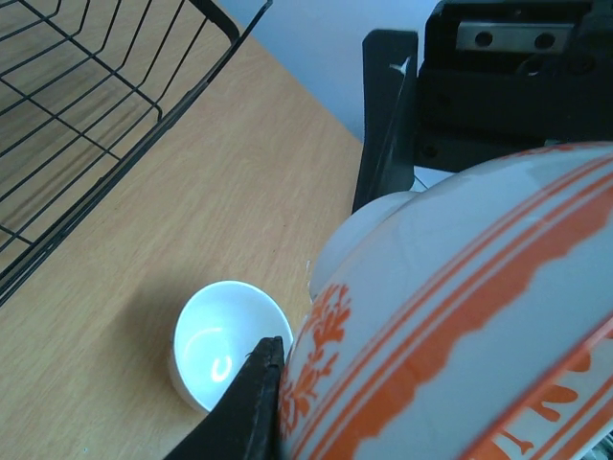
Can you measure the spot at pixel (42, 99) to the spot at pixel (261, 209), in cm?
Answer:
25.9 centimeters
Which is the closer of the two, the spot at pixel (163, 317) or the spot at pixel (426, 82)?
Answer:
The spot at pixel (426, 82)
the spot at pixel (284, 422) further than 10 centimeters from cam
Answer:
Nope
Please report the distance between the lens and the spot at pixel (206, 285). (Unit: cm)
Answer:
39.1 centimeters
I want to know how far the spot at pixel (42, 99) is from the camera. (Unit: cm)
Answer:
36.7 centimeters
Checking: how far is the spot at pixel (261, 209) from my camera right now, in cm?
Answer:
49.2 centimeters
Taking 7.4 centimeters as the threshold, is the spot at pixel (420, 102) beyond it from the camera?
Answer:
Yep
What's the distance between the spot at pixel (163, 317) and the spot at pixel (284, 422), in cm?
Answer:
31.7 centimeters
